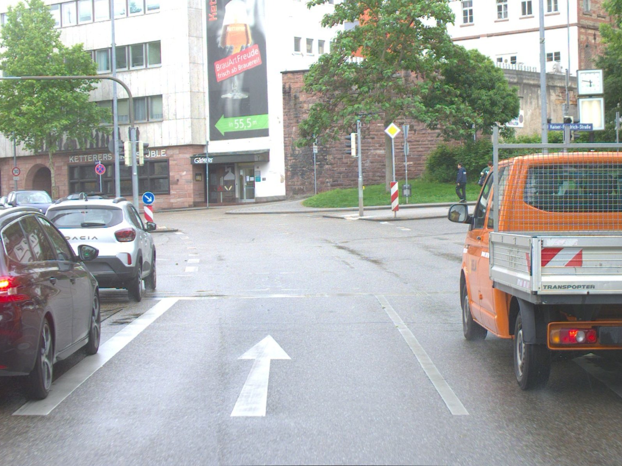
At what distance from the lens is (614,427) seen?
9.06 m

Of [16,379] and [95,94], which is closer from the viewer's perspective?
[16,379]

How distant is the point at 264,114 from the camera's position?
78953mm

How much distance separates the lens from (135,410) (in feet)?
32.2

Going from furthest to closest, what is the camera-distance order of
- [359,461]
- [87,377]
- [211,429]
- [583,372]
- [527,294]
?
[87,377]
[527,294]
[583,372]
[211,429]
[359,461]

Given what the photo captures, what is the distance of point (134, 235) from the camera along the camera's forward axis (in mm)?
18566

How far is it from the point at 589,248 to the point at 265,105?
68.3 m

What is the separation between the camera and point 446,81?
203ft

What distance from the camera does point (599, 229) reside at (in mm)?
11210

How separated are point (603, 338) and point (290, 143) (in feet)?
226

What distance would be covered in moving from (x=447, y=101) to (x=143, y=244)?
4735 centimetres

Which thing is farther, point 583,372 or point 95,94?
point 95,94

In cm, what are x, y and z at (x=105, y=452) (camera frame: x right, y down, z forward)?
(-128, 136, 830)

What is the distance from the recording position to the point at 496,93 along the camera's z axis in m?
63.8

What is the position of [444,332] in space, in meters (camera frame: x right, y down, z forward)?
(1.51, 1.11, 14.94)

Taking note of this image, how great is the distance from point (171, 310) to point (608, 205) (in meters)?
7.84

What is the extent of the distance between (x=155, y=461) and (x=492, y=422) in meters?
2.52

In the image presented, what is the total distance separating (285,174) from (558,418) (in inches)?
2715

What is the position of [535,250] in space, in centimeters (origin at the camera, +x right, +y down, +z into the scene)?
(157, 12, 931)

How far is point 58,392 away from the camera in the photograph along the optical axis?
1069 centimetres

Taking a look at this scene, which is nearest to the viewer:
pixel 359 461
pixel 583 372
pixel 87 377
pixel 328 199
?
pixel 359 461

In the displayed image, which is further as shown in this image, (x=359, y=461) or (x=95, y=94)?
(x=95, y=94)

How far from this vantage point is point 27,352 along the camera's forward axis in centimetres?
911
